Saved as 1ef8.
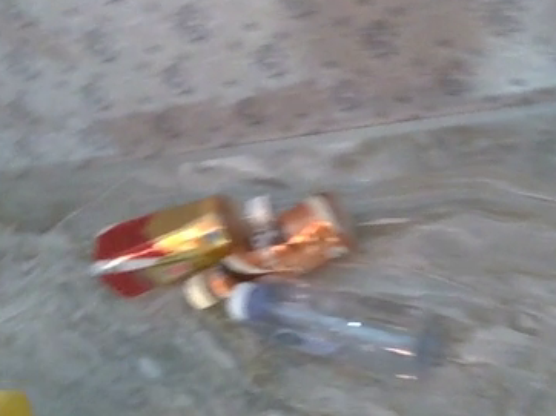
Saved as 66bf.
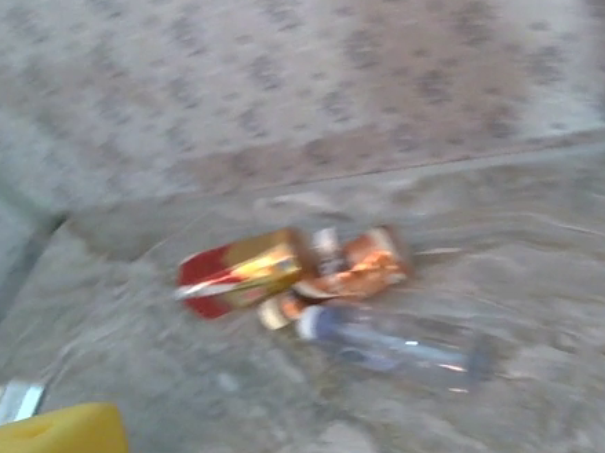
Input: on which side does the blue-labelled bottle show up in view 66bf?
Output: right
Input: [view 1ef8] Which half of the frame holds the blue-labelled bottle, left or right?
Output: right
